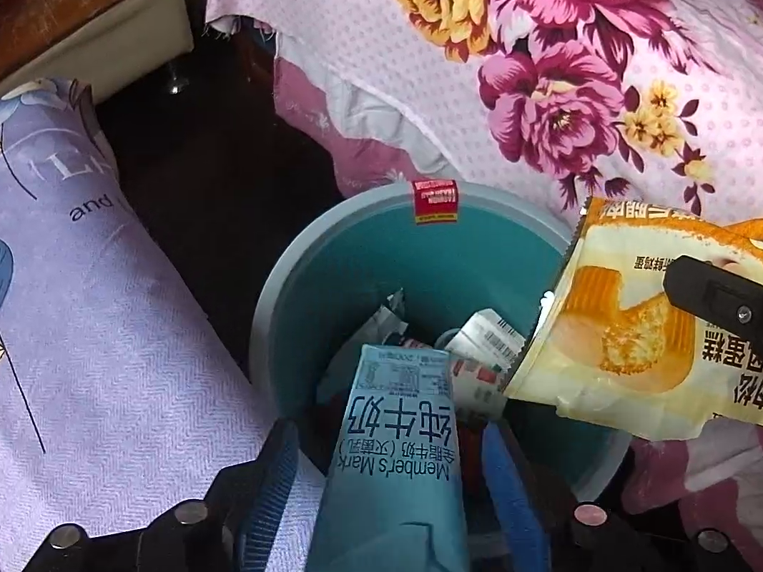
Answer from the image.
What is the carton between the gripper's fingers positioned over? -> A teal trash bin
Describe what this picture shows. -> A gripper holds an empty-looking blue milk carton over a teal trash bin, with a yellow snack wrapper held by a black tool at the right and patterned fabrics on both sides.
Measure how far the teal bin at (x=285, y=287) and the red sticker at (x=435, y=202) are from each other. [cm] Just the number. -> 12
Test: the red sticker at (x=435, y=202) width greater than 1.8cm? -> Yes.
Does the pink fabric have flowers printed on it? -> Yes, it does
